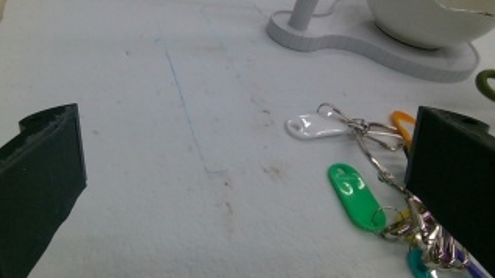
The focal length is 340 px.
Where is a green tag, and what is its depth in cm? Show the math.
Location: (363, 210)
Edges: (334, 164), (377, 231)
Size in the image = √((377 − 334)² + (231 − 164)²) = 80 px
True size ≈ 4.7 cm
Depth = focal length × true size / size in the image = 340 × 4.7 / 80 = 20.0 cm
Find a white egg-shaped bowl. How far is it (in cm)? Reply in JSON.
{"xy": [423, 16], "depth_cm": 32.1}
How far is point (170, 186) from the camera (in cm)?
19.2
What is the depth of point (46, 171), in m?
0.071
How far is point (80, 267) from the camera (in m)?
0.152
